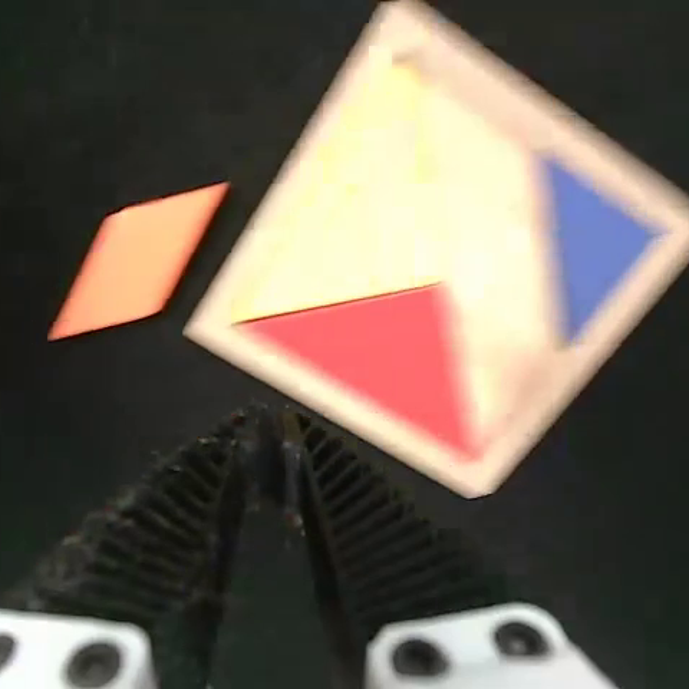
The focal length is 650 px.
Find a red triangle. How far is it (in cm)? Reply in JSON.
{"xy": [385, 348], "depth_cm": 22.0}
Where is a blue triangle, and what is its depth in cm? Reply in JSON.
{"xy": [599, 237], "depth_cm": 21.2}
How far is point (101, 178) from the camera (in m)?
0.203
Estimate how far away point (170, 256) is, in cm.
21.1
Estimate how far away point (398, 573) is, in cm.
8.8
